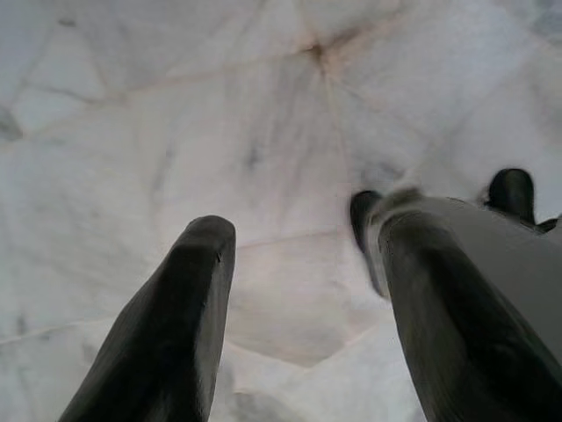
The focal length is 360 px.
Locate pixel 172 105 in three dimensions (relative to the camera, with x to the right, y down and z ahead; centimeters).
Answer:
(-19.8, -18.6, 62.5)

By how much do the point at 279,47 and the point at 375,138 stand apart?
223mm

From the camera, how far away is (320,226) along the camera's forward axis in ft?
2.068

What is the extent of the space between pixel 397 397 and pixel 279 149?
20.17 inches

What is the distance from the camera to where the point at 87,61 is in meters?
0.632

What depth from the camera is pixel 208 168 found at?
0.634 m

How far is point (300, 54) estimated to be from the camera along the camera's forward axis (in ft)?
1.948

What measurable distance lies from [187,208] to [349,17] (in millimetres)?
429

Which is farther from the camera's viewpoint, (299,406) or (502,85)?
(299,406)

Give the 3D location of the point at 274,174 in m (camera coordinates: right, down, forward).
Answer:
(-0.018, -0.063, 0.625)

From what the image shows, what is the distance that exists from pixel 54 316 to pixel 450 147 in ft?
2.773

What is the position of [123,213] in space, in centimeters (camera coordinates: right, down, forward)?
(-30.4, 0.5, 66.7)

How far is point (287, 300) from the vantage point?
0.657 m

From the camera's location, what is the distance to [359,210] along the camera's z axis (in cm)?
60.0

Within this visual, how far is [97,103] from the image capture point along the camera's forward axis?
2.102 feet

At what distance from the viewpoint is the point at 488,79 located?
0.573 metres

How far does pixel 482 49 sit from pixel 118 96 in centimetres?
62.3

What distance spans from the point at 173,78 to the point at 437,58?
44.6 cm

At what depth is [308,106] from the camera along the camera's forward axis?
23.77 inches
